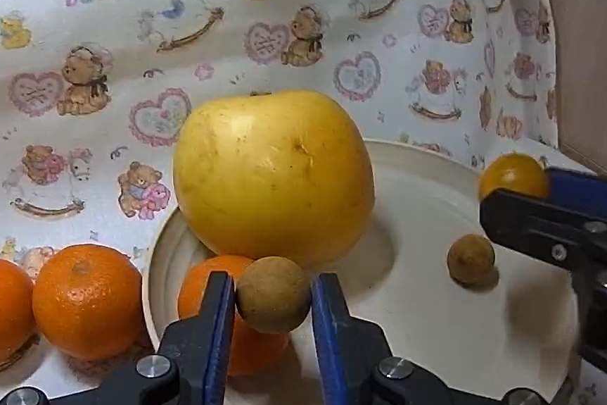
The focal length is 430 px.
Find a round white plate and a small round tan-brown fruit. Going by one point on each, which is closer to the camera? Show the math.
Round white plate: at (506, 337), depth ≈ 16.4 cm
Small round tan-brown fruit: at (271, 292), depth ≈ 11.6 cm
Compare the depths: 11.6 < 16.4
Answer: small round tan-brown fruit
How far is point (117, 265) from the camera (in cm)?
16.6
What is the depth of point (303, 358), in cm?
16.5
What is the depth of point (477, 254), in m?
0.184
